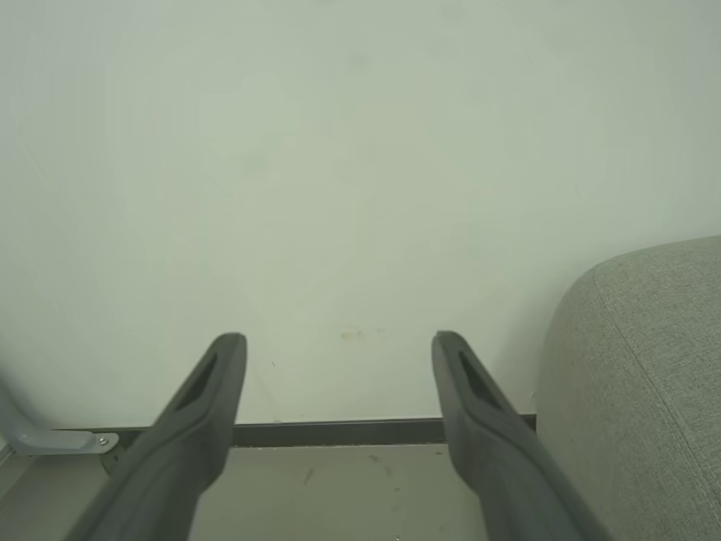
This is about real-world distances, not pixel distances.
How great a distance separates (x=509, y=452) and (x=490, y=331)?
563mm

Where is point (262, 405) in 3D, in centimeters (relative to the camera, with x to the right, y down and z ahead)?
(-15.9, 21.9, 74.4)

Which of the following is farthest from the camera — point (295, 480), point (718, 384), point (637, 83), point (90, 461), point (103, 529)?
point (90, 461)

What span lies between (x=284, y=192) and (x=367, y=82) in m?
0.154

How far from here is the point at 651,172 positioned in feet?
1.643

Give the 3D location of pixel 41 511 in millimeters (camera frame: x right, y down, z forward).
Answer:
(-542, 406, 733)

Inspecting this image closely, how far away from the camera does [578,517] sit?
64 mm

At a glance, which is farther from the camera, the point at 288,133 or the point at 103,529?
the point at 288,133

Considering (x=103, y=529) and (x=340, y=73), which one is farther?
(x=340, y=73)

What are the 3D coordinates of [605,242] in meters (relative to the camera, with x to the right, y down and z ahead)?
(0.279, -0.031, 0.541)

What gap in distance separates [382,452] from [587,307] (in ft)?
1.381

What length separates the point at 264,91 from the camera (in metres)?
0.531

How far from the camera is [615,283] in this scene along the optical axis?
1.417 ft

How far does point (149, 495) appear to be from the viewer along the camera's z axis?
2.67 inches

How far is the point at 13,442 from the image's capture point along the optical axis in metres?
0.779

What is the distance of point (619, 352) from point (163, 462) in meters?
0.375

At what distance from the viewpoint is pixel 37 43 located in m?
0.544

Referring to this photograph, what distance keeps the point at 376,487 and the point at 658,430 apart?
1.524 feet

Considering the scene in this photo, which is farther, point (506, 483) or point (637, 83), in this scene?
point (637, 83)

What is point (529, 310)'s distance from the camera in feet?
1.956

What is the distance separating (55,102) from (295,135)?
292mm

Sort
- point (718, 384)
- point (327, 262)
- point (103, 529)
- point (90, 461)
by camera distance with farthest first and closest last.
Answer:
point (90, 461) > point (327, 262) > point (718, 384) > point (103, 529)

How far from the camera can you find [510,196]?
1.762 feet
